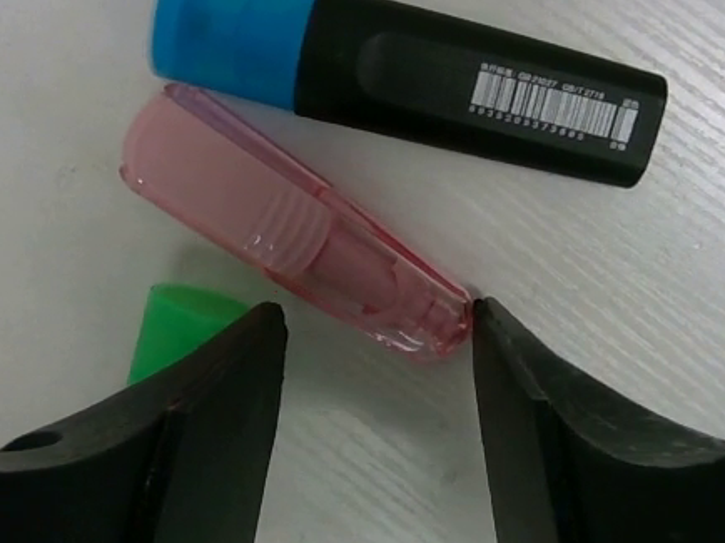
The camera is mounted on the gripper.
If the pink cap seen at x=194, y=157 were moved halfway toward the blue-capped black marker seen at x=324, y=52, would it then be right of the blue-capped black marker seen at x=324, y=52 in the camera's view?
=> No.
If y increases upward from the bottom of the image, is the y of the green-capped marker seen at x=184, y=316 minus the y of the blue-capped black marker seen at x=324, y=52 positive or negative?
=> Negative.
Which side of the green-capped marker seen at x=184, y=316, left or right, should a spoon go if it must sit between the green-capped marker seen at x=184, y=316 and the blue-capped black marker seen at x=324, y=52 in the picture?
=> Right.
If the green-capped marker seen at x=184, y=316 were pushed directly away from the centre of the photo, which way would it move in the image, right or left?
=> Left.
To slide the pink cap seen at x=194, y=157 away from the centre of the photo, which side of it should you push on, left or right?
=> Right.
